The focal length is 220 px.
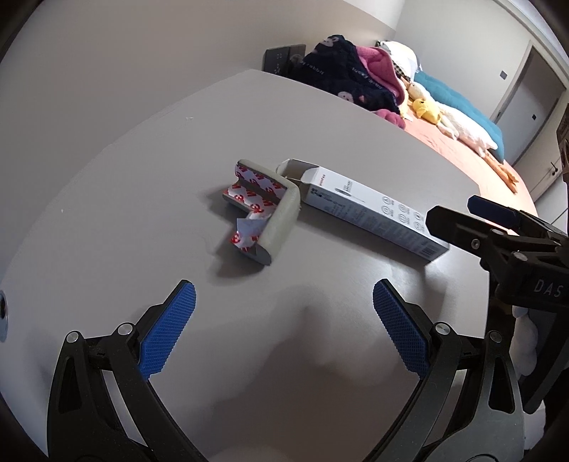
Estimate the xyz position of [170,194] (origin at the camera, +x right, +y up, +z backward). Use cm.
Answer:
(-10.4, 2.9, -17.7)

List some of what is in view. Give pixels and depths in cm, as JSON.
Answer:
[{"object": "grey foam corner guard", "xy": [274, 220], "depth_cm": 13.9}, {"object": "long white carton", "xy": [370, 215], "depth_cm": 16.9}, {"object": "grey table", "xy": [142, 199], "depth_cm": 17.0}]

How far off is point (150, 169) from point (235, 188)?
0.103 m

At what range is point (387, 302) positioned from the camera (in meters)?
0.095

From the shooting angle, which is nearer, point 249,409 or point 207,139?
point 249,409

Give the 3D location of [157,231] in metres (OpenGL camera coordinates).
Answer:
(-0.104, -0.004, -0.157)

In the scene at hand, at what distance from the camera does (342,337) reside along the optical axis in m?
0.137

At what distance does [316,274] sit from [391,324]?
77 mm

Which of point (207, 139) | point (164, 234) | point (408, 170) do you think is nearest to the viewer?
point (164, 234)

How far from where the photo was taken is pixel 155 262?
143 mm

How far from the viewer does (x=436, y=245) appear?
16.2cm

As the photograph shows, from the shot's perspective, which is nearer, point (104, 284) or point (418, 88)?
point (104, 284)

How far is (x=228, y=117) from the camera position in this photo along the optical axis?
0.820ft

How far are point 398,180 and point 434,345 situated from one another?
0.705 feet

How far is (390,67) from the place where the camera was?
36.6 centimetres

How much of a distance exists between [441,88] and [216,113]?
1899mm

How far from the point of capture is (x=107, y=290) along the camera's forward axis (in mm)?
123

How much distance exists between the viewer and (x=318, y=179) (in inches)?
6.73
